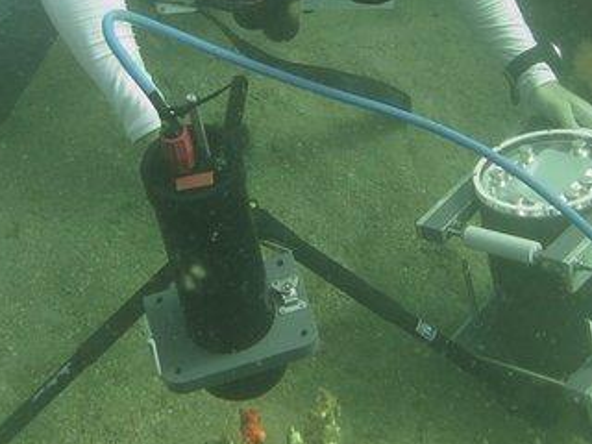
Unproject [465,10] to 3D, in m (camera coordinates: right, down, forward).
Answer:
(0.74, -0.93, 3.85)

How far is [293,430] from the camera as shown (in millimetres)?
3405

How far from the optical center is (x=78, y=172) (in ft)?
15.9

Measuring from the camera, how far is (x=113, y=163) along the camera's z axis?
489cm

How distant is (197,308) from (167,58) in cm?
349

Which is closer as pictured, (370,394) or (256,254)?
(256,254)

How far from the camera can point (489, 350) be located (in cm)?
349

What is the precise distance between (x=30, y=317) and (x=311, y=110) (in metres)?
1.98

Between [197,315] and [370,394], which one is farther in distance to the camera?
[370,394]

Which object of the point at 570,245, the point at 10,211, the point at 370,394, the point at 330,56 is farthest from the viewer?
the point at 330,56

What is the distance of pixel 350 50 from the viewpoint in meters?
5.65

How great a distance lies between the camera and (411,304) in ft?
13.9

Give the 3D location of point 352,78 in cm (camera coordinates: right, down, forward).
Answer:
(27, -67, 416)

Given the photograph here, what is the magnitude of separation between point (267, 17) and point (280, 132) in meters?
2.01

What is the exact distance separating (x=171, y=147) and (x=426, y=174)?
292 centimetres

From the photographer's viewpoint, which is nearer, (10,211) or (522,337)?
(522,337)

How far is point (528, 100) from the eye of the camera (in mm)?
3800

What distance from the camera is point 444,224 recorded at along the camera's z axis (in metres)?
3.08

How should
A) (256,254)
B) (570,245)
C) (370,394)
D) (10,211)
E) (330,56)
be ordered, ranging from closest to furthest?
(256,254) → (570,245) → (370,394) → (10,211) → (330,56)

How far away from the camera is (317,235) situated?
451 cm

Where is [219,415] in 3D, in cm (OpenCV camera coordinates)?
(-32, 79, 382)

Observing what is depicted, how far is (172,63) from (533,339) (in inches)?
120

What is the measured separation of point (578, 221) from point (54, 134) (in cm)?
345
